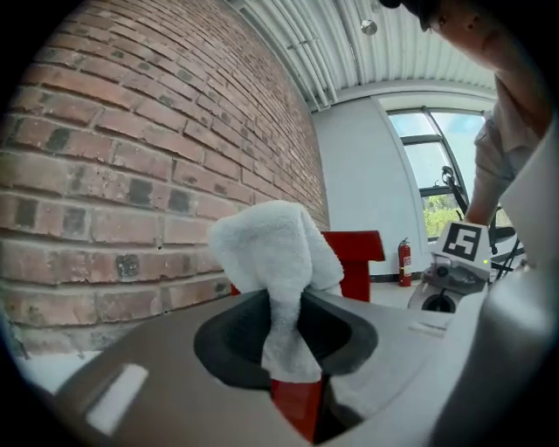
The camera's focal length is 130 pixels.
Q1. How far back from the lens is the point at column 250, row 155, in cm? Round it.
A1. 42 cm

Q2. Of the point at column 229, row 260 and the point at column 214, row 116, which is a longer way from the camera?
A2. the point at column 214, row 116

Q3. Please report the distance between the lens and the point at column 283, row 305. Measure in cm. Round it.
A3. 9 cm

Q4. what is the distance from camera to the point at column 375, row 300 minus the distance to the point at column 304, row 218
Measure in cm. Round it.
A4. 77 cm

